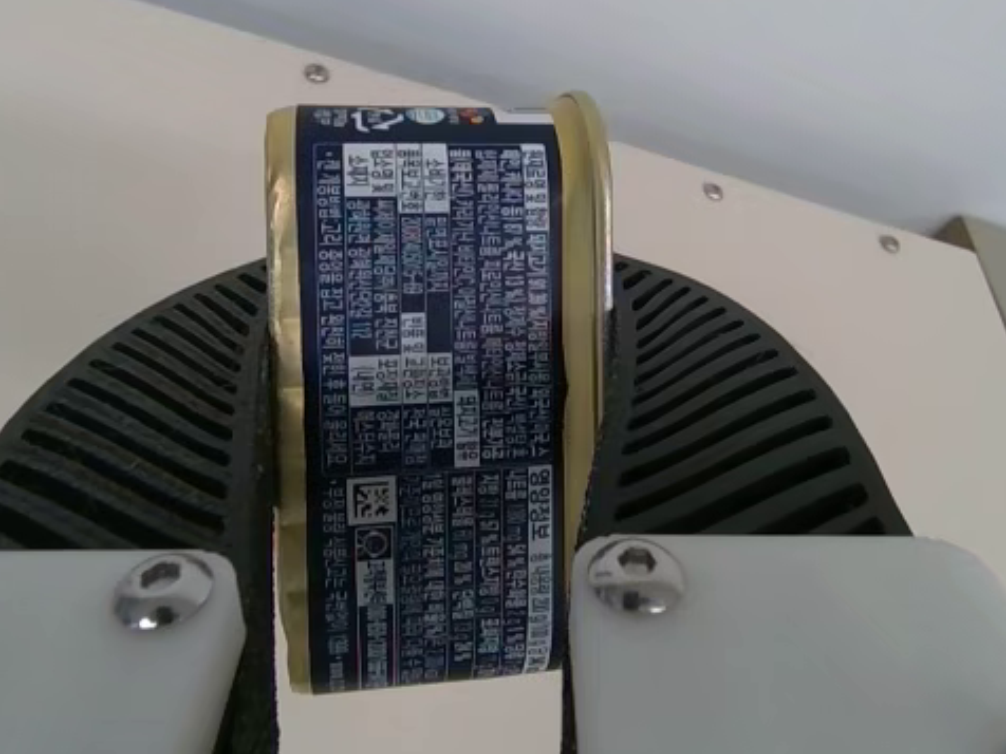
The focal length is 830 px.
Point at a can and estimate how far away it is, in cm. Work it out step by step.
Position in the image: (440, 235)
Edges: (436, 108), (452, 678)
Apparent span = √((452 - 436)² + (678 - 108)²) = 570 px
Real span ≈ 7.7 cm
Distance from the camera = focal length × real span / apparent span = 830 × 7.7 / 570 = 11.2 cm
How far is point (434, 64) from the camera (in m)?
0.537
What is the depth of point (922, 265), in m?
0.595
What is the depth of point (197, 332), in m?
0.105
